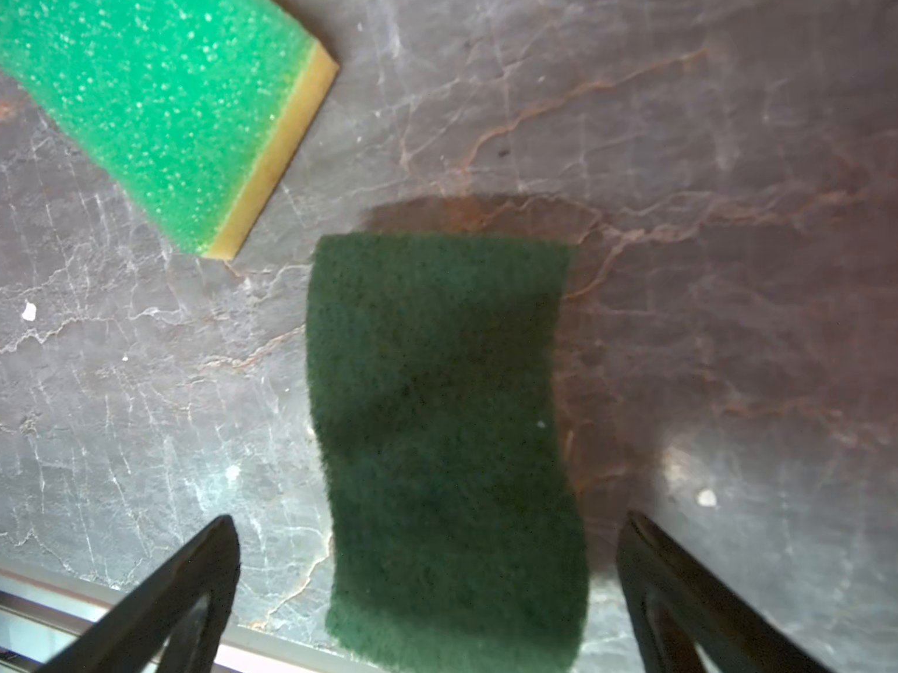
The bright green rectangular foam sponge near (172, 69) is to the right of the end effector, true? No.
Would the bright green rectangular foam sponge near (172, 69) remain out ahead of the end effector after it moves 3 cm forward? Yes.
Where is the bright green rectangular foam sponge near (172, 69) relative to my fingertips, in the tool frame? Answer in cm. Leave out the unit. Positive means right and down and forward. -7.2, -9.7, 6.5
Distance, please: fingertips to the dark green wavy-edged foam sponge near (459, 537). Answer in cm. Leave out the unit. 1.0
